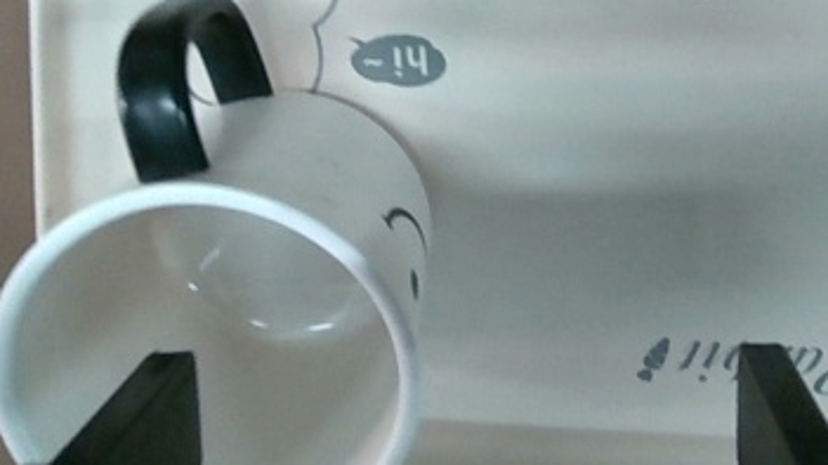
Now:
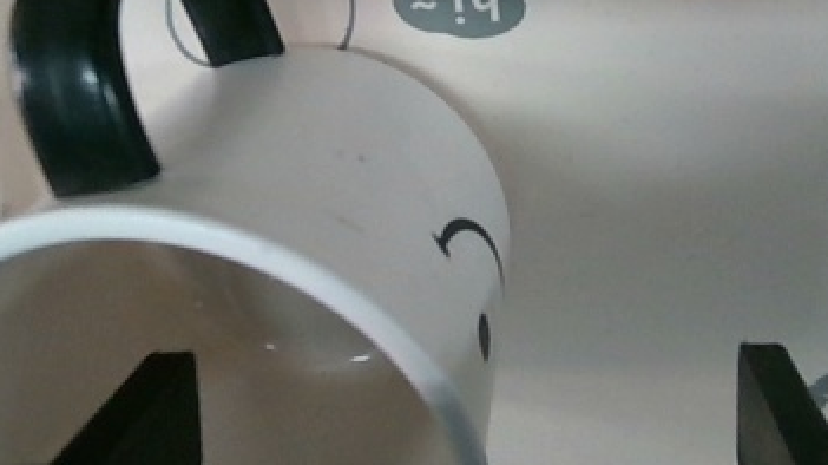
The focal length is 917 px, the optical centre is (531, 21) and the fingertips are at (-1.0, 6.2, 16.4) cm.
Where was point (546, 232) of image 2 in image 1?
[456, 229]
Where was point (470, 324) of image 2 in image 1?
[406, 273]
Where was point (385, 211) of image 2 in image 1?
[352, 197]
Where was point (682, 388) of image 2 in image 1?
[561, 351]
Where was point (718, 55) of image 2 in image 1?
[584, 100]
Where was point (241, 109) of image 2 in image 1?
[248, 131]
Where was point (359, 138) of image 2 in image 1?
[332, 150]
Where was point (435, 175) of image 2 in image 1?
[382, 178]
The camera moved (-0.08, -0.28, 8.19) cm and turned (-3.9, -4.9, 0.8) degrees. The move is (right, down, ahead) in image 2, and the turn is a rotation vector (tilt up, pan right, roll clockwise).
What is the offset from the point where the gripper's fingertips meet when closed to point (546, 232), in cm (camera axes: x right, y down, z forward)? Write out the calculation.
Match in image 1: (456, 229)
Lens distortion: small
Corrected for the turn = (456, 229) rotated by (3.9, 4.9, -0.8) degrees = (538, 164)
Disparity in y = 164 - 232 = -68 px
Pixels from centre = 164 - 21 = 143 px
Depth = (focal length * move down - pixels from centre * move ahead) / disparity = (917 * (-0.28) - 143 * 8.19) / (-68) = (-256.76 - 1171.17) / (-68) = -1427.93 / (-68) = 21.0 cm
Right of the camera = (x - centre x) * depth / focal length = (546 - 531) * 21.0 / 917 = 0.3 cm
Down from the camera = (y - centre y) * depth / focal length = (232 - 21) * 21.0 / 917 = 4.8 cm
Offset = (right, down, depth) - fingertips = (0.3, 4.8, 21.0) - (-1.0, 6.2, 16.4) = (1.3, -1.4, 4.6) cm
Between the fingers? no
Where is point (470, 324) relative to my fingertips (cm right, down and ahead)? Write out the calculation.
Match in image 1: (406, 273)
Lens distortion: small
Corrected for the turn = (406, 273) rotated by (3.9, 4.9, -0.8) degrees = (490, 206)
Disparity in y = 206 - 324 = -118 px
Pixels from centre = 206 - 21 = 185 px
Depth = (focal length * move down - pixels from centre * move ahead) / disparity = (917 * (-0.28) - 185 * 8.19) / (-118) = (-256.76 - 1515.15) / (-118) = -1771.91 / (-118) = 15.0 cm
Right of the camera = (x - centre x) * depth / focal length = (470 - 531) * 15.0 / 917 = -1.0 cm
Down from the camera = (y - centre y) * depth / focal length = (324 - 21) * 15.0 / 917 = 5.0 cm
Offset = (right, down, depth) - fingertips = (-1.0, 5.0, 15.0) - (-1.0, 6.2, 16.4) = (0.0, -1.2, -1.4) cm
Between the fingers? maybe
